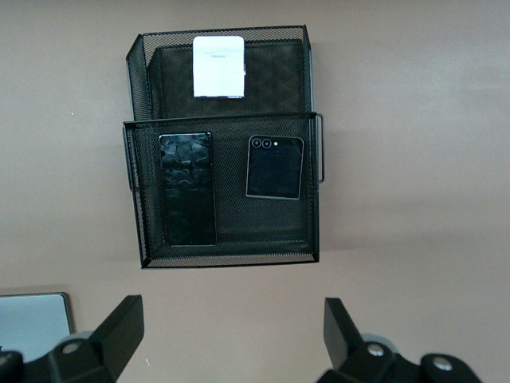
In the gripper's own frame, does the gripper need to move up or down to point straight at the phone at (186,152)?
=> up
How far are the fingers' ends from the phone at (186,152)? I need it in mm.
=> 292
